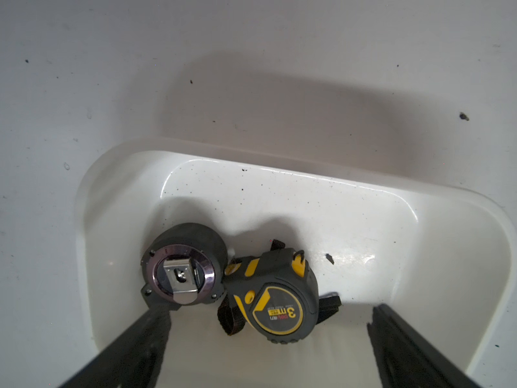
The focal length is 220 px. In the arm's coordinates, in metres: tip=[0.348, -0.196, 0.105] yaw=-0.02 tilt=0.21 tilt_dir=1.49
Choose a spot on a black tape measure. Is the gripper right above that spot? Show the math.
Black tape measure: at (270, 283)
Spot straight below the gripper: (269, 226)
Error right in the picture ≈ 0.000 m
Error up in the picture ≈ -0.022 m
Picture right, in the arm's axes = (cos(yaw), sin(yaw)) = (cos(-0.02), sin(-0.02)) = (1.000, -0.020)
Picture up, in the arm's axes = (-sin(yaw), cos(yaw)) = (0.020, 1.000)
Move = error right × picture right + error up × picture up = 0.000 × (1.000, -0.020) + (-0.022) × (0.020, 1.000) = (0.000, -0.022) m
New position = tip + move = (0.348, -0.196) + (0.000, -0.022) = (0.348, -0.218) m
Length of the move = √(0.000² + (-0.022)²) = 0.022 m
Lined up (within 0.02 m)? 0.022 ≥ 0.02, so no
